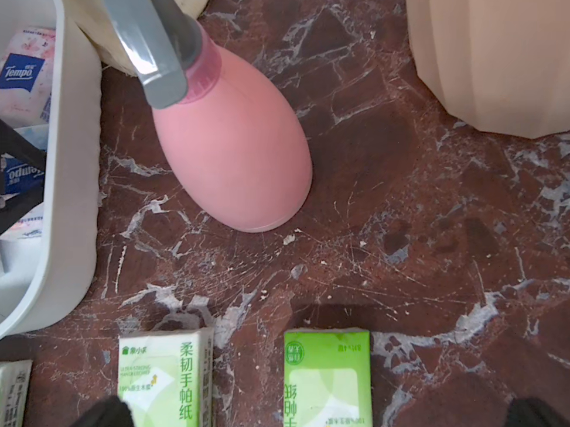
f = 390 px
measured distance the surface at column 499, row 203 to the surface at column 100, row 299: 292 mm
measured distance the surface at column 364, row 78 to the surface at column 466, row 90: 94 mm
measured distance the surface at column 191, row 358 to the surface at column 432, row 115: 227 mm
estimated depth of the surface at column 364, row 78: 301 mm
